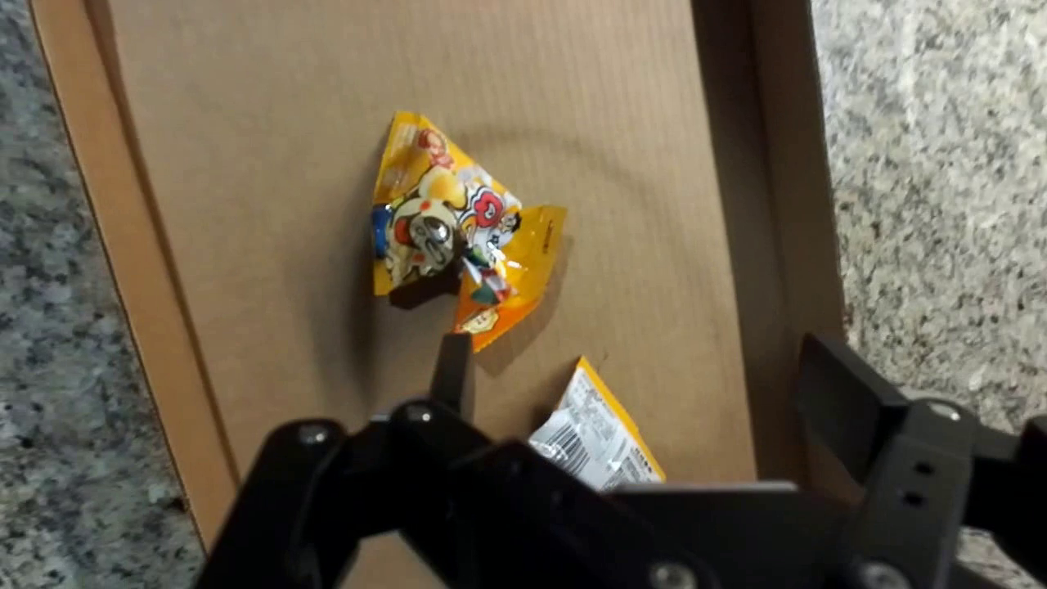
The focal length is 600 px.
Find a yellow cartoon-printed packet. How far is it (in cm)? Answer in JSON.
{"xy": [456, 230], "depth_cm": 24.5}
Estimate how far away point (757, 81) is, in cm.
33.5
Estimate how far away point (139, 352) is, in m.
0.23
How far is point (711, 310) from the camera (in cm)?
34.5
